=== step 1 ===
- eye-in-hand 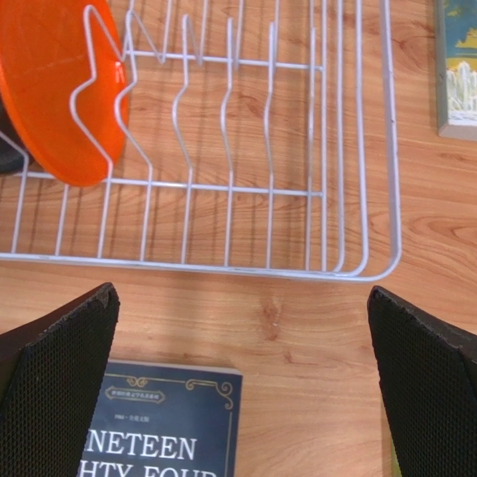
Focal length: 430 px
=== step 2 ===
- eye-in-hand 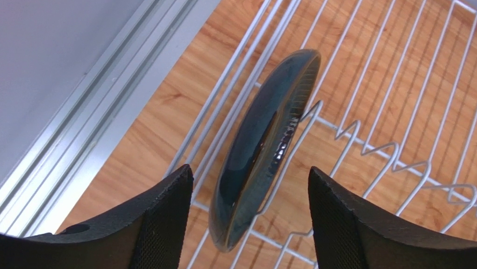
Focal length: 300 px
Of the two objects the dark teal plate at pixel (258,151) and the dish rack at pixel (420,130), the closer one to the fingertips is the dark teal plate.
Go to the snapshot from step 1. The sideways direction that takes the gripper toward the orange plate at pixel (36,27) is left.
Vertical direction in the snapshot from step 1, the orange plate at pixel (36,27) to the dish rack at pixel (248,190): down.
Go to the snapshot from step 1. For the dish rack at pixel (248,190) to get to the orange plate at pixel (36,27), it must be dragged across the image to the left.
